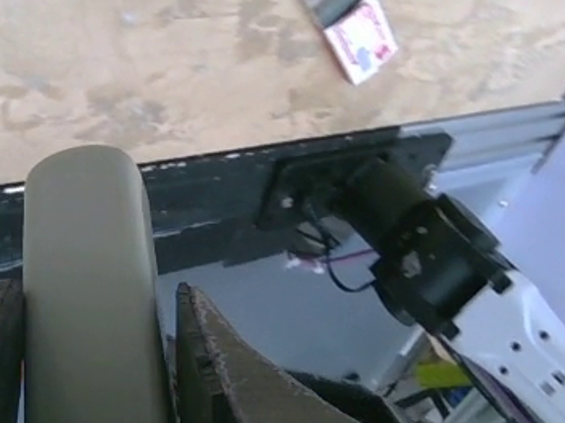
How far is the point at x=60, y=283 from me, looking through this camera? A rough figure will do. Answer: About 135 mm from the camera.
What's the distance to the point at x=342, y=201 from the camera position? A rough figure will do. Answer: I'd say 596 mm.
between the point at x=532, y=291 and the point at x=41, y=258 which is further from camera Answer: The point at x=532, y=291 is deeper.
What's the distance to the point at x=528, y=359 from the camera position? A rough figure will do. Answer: Looks like 495 mm.
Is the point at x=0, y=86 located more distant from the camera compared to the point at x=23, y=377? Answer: yes
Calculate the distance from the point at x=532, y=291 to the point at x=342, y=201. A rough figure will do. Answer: Estimated: 158 mm.
